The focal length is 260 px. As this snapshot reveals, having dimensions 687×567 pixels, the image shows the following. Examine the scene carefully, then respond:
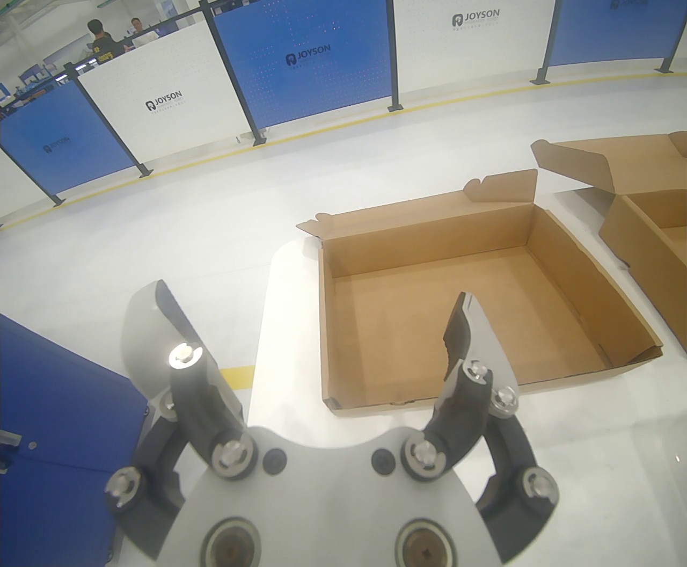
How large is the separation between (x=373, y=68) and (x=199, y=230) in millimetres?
2200

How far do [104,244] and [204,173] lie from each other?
1158 mm

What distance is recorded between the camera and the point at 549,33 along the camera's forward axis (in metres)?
2.046

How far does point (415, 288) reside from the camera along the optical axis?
377mm

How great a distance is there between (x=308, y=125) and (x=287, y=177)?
105.0cm

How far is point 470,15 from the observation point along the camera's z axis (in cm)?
200.9

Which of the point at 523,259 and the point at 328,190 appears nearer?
the point at 523,259

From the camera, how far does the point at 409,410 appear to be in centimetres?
27.9

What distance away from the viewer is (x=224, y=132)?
276.9cm

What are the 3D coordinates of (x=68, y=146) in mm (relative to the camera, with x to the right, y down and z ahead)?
(-3039, -1573, 2683)

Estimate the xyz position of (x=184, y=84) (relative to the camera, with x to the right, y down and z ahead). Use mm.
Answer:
(-1440, -1931, 2355)

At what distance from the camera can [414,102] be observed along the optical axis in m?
2.660

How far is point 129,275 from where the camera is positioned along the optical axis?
5.907 feet

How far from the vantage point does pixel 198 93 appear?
95.94 inches

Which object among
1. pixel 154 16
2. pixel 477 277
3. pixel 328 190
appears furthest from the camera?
pixel 154 16

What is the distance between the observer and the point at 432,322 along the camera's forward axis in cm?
33.8

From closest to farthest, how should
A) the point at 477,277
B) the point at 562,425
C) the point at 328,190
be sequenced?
the point at 562,425, the point at 477,277, the point at 328,190

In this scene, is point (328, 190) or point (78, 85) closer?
point (328, 190)

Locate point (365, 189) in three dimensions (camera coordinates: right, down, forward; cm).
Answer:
(23.6, -68.2, 185.5)

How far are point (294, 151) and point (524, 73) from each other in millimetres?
2503

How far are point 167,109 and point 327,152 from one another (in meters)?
1.764

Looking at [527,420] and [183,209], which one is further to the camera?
[183,209]

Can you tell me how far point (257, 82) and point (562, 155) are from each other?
287.3 centimetres
